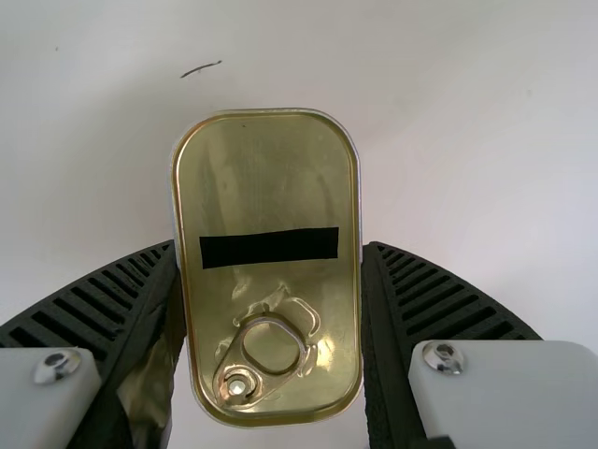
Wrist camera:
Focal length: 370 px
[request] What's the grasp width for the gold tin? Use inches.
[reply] 2.2 inches
